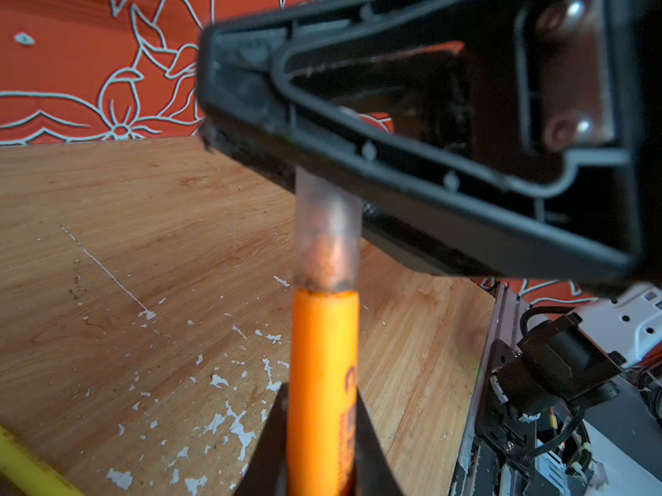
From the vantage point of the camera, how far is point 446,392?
0.396 m

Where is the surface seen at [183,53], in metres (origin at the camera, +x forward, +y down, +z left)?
(0.532, -0.369, 0.301)

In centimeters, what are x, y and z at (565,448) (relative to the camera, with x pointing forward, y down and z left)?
(41.4, 25.6, -31.8)

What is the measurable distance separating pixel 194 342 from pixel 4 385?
0.147 metres

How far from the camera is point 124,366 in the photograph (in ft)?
0.851

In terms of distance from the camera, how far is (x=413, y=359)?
0.413m

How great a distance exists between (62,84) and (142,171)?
0.559ft

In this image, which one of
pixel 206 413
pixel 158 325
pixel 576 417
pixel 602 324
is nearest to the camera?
pixel 206 413

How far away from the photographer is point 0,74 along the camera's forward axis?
1.174 ft

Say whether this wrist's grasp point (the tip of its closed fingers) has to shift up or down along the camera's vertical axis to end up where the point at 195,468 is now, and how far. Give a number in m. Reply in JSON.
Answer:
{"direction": "down", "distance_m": 0.125}

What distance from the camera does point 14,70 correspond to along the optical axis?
366 millimetres

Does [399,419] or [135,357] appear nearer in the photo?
[135,357]

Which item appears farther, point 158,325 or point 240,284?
point 240,284

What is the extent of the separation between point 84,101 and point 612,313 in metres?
0.806

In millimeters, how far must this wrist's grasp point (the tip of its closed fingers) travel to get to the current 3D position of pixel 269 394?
233

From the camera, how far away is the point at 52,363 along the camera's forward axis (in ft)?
0.777

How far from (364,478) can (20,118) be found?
646mm

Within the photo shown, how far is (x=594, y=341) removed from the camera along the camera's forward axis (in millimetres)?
328

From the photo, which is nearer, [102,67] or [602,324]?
[602,324]

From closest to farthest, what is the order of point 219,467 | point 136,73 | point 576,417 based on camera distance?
point 219,467
point 576,417
point 136,73

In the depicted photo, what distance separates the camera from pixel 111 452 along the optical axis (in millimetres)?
217

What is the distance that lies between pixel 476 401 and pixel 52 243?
0.579 metres

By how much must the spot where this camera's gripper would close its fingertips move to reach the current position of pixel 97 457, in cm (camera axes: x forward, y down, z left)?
(11.6, 10.6, 17.6)

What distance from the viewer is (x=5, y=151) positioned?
37.2cm

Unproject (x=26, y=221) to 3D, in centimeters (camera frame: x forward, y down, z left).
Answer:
(31.5, -3.1, 37.5)

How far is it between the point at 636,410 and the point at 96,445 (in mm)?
799

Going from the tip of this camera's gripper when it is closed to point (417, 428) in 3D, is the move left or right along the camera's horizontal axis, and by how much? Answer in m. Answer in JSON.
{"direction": "right", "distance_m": 0.107}
